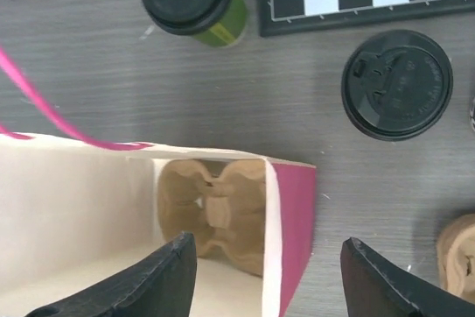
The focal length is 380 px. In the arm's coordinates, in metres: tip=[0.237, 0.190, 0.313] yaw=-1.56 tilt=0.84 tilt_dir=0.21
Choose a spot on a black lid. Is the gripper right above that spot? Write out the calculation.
Black lid: pixel (396, 79)
Where the gripper would land: (329, 201)
Offset right in the image ≈ 0.064 m
Offset up in the image ≈ 0.106 m
Image right, in the arm's axes = (cos(yaw), sin(yaw)) = (cos(-1.56), sin(-1.56)) = (0.011, -1.000)
Image up, in the arm's axes = (-sin(yaw), cos(yaw)) = (1.000, 0.011)
Move = offset right × image right + offset up × image up = 0.064 × (0.011, -1.000) + 0.106 × (1.000, 0.011) = (0.107, -0.063) m
Target = tip + move = (0.237, 0.190) + (0.107, -0.063) = (0.344, 0.127) m
Length of the move = √(0.107² + (-0.063)²) = 0.124 m
Lined up (within 0.02 m)? 0.124 ≥ 0.02, so no
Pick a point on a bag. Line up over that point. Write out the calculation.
Bag: pixel (57, 207)
Where the gripper would land: (329, 201)
Offset right in the image ≈ -0.208 m
Offset up in the image ≈ 0.003 m
Image right, in the arm's axes = (cos(yaw), sin(yaw)) = (cos(-1.56), sin(-1.56)) = (0.011, -1.000)
Image up, in the arm's axes = (-sin(yaw), cos(yaw)) = (1.000, 0.011)
Move = offset right × image right + offset up × image up = -0.208 × (0.011, -1.000) + 0.003 × (1.000, 0.011) = (0.001, 0.208) m
Target = tip + move = (0.237, 0.190) + (0.001, 0.208) = (0.238, 0.398) m
Length of the move = √(0.001² + 0.208²) = 0.208 m
Lined up before moving (within 0.02 m)? 0.208 ≥ 0.02, so no
